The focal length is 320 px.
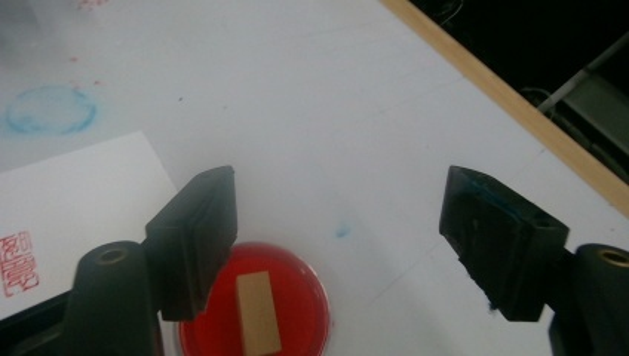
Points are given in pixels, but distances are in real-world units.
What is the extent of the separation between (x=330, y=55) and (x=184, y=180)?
0.201 meters

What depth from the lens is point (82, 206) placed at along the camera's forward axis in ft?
0.594

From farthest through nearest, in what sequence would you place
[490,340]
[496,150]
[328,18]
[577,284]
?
[328,18]
[496,150]
[490,340]
[577,284]

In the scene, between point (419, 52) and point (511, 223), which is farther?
point (419, 52)

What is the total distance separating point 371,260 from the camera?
213mm

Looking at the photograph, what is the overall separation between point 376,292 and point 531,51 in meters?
1.671

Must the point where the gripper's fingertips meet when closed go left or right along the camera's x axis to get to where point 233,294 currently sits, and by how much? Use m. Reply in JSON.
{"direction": "left", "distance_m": 0.050}

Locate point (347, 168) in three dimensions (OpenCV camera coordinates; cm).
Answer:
(2.7, -0.8, 25.0)

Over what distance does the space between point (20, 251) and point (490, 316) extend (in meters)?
0.277

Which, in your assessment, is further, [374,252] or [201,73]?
[201,73]

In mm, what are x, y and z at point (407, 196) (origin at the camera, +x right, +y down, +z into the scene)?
(73, 14, 251)

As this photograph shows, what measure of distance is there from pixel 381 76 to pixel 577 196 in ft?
0.738

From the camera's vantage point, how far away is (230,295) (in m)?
0.166

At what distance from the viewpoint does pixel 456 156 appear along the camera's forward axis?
0.962 ft

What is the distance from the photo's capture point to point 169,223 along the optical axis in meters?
0.067

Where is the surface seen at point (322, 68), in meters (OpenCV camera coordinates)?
(0.009, -0.106, 0.311)

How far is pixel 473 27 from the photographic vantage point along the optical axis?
5.294 feet

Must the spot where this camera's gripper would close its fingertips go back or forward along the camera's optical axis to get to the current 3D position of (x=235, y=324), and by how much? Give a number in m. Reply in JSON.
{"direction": "forward", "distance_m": 0.046}

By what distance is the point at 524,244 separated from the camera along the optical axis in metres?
0.071

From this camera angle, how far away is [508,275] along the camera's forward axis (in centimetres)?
7.5

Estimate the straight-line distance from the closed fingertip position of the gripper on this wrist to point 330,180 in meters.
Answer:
0.127

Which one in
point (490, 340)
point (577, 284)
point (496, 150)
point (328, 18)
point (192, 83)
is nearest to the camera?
point (577, 284)

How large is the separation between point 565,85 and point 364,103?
146.7cm

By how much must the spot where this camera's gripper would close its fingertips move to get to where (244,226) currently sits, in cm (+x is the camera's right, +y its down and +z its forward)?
(-5.2, 2.1, 8.9)

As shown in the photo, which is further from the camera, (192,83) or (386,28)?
(386,28)

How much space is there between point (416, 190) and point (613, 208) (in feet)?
0.738

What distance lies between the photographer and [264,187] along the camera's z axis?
0.724 feet
